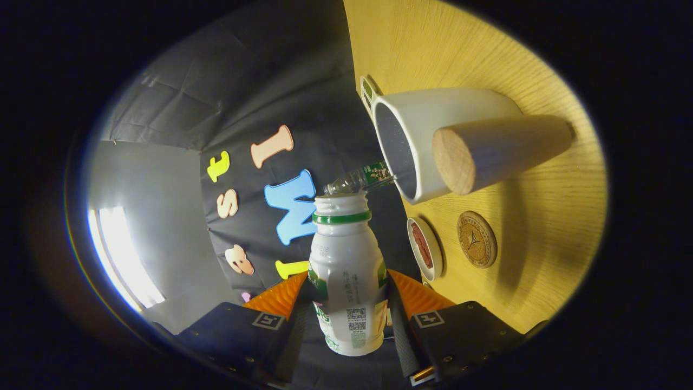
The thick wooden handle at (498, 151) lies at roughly 3.9 cm from the camera.
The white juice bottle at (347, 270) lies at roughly 9.6 cm from the camera.
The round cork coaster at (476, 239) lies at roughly 18.0 cm from the camera.
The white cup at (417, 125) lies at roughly 7.1 cm from the camera.
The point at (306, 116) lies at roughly 72.1 cm from the camera.
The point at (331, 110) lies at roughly 70.5 cm from the camera.
